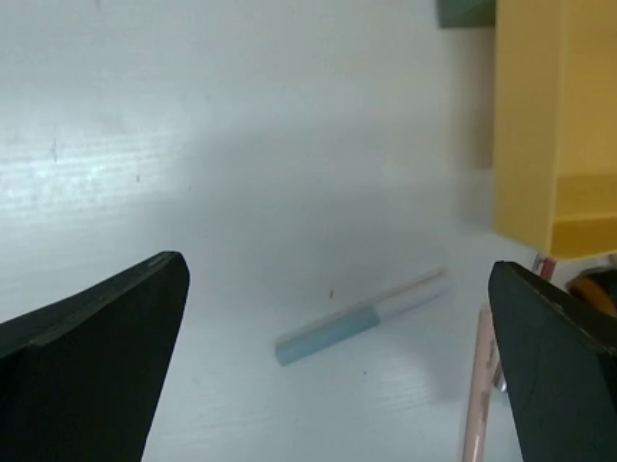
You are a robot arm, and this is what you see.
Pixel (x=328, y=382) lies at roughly thirty-eight centimetres from the camera.
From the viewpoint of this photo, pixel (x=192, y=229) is thirty-five centimetres away.
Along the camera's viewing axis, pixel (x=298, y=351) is thirty-six centimetres out.
